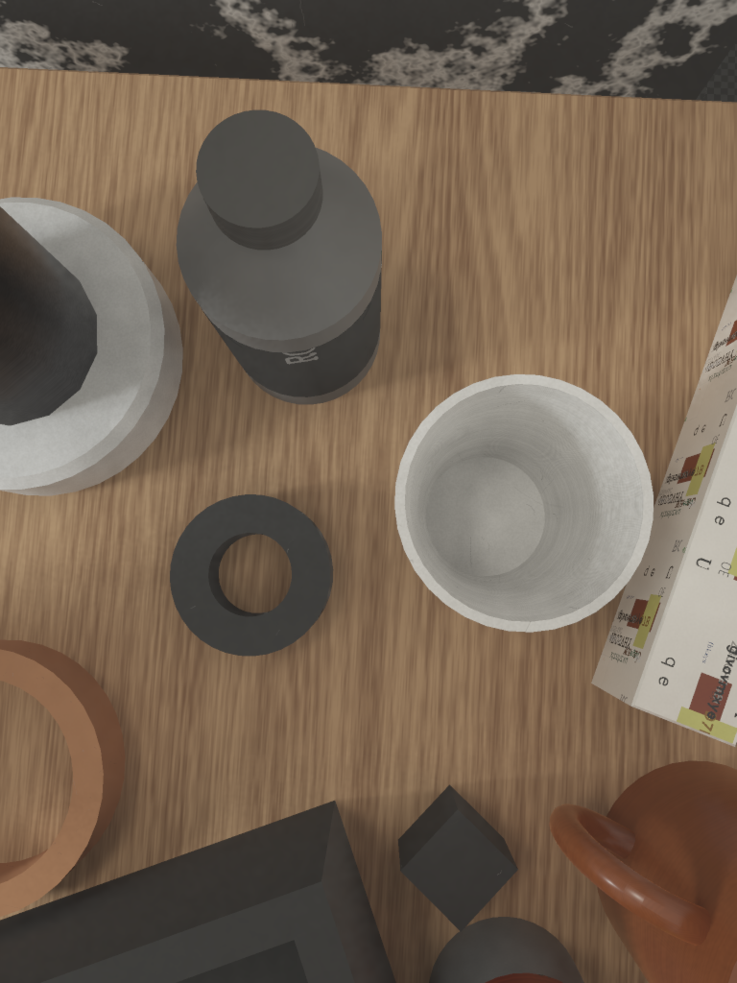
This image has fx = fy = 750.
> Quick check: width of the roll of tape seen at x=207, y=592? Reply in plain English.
Around 2.4 in across.
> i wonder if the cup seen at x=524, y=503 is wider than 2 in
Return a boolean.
True
